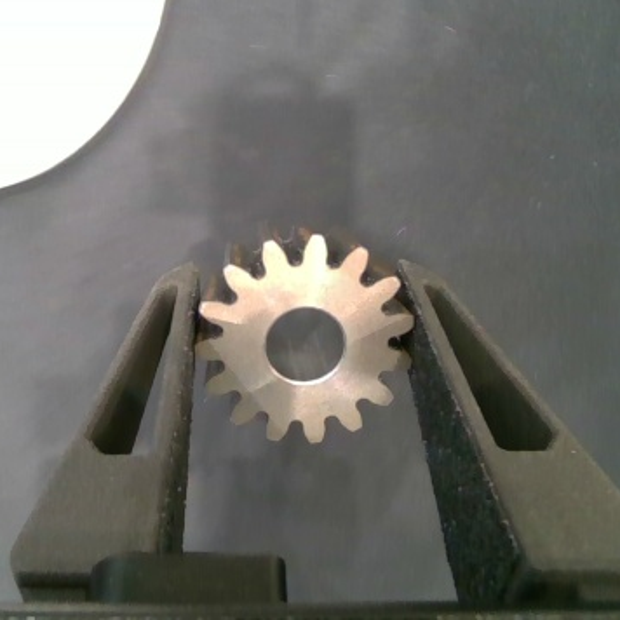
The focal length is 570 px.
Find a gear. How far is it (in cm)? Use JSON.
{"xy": [310, 286], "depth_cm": 10.4}
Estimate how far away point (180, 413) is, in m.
0.083
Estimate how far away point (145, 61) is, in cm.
15.6
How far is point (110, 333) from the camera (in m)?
0.180
